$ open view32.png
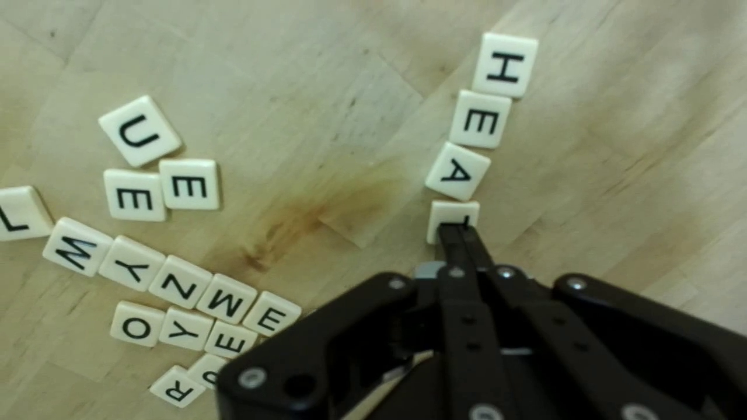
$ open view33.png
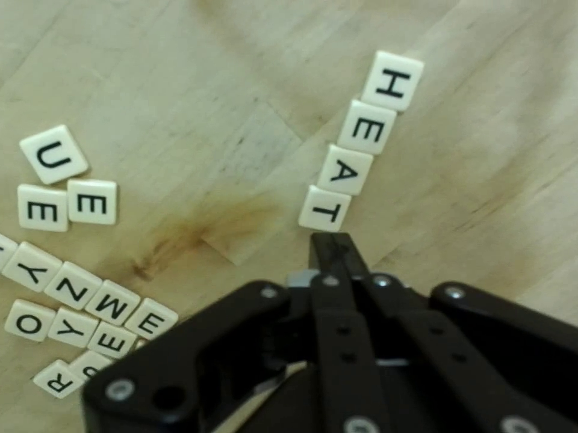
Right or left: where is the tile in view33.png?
Right
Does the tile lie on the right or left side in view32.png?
Left
